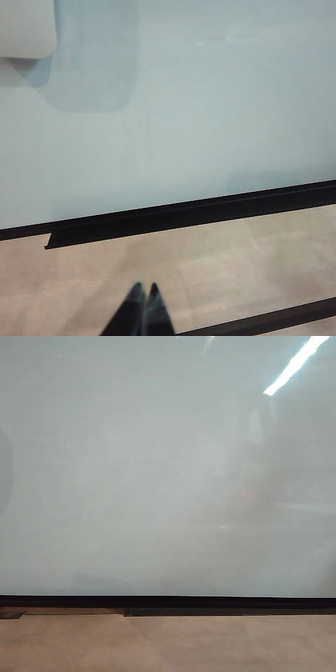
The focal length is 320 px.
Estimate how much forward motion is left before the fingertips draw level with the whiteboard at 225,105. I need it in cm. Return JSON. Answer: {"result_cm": 24.6}
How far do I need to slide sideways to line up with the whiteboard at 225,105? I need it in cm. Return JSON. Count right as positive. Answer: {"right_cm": 5.7}
